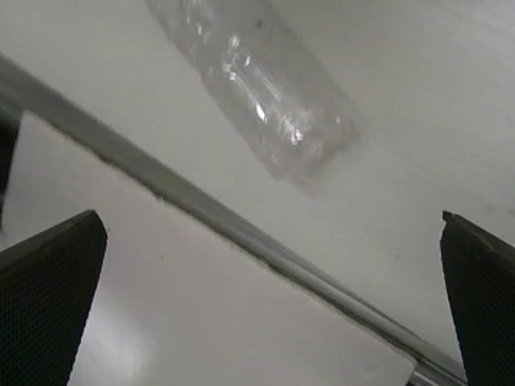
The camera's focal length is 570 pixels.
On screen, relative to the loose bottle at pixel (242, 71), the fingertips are lower.
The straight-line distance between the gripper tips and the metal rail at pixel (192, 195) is 31.5cm.
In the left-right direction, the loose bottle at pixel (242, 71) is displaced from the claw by 2.8cm to the left.
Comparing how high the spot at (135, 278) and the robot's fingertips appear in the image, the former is lower.
